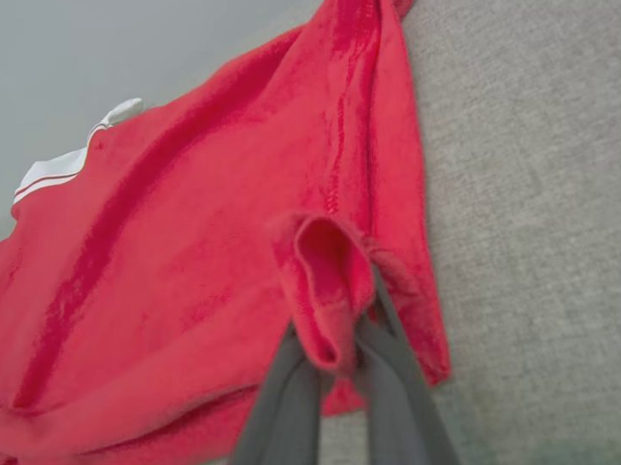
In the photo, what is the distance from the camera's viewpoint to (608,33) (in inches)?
4.85

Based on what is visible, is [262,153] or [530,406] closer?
[530,406]

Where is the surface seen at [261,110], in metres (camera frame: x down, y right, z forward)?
(-0.061, -0.024, 0.213)

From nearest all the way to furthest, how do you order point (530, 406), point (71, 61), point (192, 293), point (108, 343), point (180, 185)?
point (530, 406) < point (192, 293) < point (108, 343) < point (180, 185) < point (71, 61)

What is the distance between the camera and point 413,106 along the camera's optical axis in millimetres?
151

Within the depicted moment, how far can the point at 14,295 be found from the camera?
0.29m

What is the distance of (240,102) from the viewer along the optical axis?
8.85 inches

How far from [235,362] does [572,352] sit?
0.317 feet

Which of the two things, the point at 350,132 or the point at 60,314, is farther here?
the point at 60,314

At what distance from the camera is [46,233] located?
0.31 m

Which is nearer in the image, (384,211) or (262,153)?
(384,211)

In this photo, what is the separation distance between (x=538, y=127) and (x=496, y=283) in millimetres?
52

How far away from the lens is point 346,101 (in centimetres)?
16.6

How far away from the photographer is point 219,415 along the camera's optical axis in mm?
139

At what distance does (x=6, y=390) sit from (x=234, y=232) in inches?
6.38

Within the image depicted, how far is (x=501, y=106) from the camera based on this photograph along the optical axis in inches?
5.26

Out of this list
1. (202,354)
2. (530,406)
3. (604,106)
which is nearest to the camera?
(530,406)

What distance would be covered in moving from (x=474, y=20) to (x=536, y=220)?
0.10 metres

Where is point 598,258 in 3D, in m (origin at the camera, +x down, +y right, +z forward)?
(0.006, 0.071, 0.096)

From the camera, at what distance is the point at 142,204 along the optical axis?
0.773 feet

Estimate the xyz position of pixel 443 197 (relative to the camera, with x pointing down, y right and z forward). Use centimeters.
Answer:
(-1.1, 4.2, 13.0)

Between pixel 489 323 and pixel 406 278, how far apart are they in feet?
0.08
